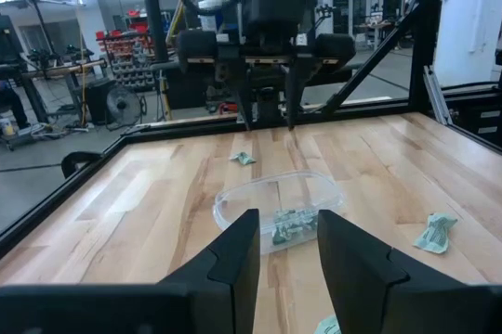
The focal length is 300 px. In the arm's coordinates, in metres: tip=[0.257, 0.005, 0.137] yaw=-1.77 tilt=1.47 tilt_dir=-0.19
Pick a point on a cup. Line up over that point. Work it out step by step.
Cup: at (278, 209)
Going straight down, the gripper lands: below the image
Gap right in the image ≈ -0.005 m
Gap up in the image ≈ 0.257 m
Image right, in the arm's axes = (cos(yaw), sin(yaw)) = (cos(-1.77), sin(-1.77)) = (-0.198, -0.980)
Image up, in the arm's axes = (-sin(yaw), cos(yaw)) = (0.980, -0.198)
Move = gap right · image right + gap up · image up = -0.005 · (-0.198, -0.980) + 0.257 · (0.980, -0.198) = (0.253, -0.046) m
Target = tip + move = (0.257, 0.005) + (0.253, -0.046) = (0.510, -0.041) m
Length of the move = √(0.253² + (-0.046)²) = 0.257 m
Lined up to begin with (within 0.02 m)? 0.257 ≥ 0.02, so no
